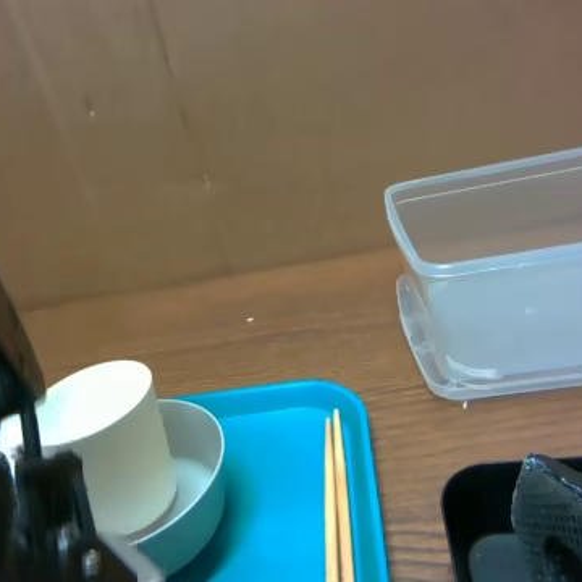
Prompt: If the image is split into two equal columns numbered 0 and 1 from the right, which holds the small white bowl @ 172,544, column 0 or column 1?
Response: Column 1.

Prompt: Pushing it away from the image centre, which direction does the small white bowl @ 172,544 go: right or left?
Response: Left.

